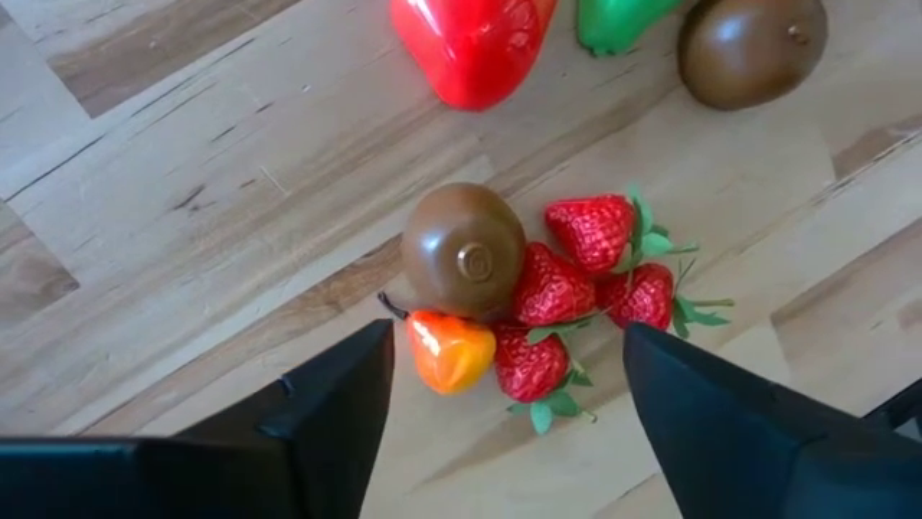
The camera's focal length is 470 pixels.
What's the spacing between the jaw tips and the brown kiwi at pixel (461,250)? In cm, please. Answer in JSON. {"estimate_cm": 5.9}
Tell me how to nudge the arm so it's aiming right at the small orange fruit at pixel (448,351). In cm, please. Answer in JSON. Positive means right and down. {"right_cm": -1.6, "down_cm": 3.4}
Is the red fruit at pixel (476,48) positioned less than 5 centimetres from the arm's fingertips? Answer in JSON. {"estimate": false}
Ignoring left-right and up-down, how far ahead of the fingers along the gripper's axis is the small orange fruit at pixel (448,351)? In cm, please. Answer in JSON. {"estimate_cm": 5.5}
